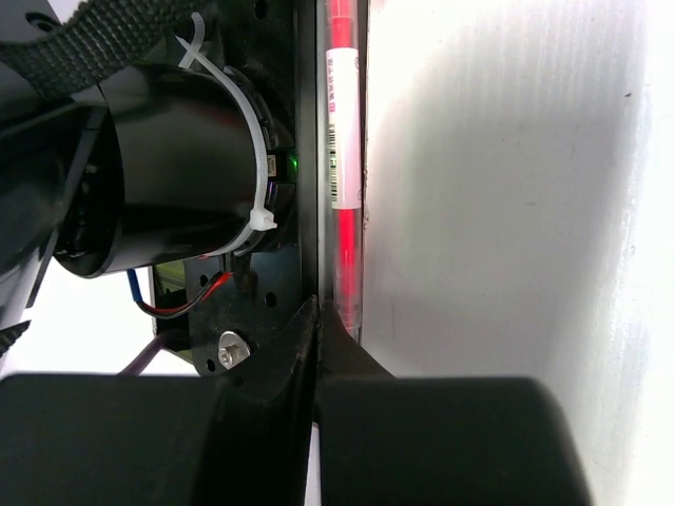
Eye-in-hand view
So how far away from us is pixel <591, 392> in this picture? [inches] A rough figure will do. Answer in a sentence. The camera sees pixel <591, 392> at a depth of 4 in.
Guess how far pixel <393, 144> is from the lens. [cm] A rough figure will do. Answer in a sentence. Pixel <393, 144> sits 13 cm from the camera.
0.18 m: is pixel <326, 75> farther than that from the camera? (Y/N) N
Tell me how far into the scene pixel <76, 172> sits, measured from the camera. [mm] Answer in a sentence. The z-distance from the camera to pixel <76, 172> is 81 mm.
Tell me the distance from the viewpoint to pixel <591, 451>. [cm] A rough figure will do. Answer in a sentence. Seen from the camera, pixel <591, 451> lies at a depth of 11 cm.
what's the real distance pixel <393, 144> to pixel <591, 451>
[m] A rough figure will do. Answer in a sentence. From pixel <393, 144> to pixel <591, 451> it is 0.10 m.
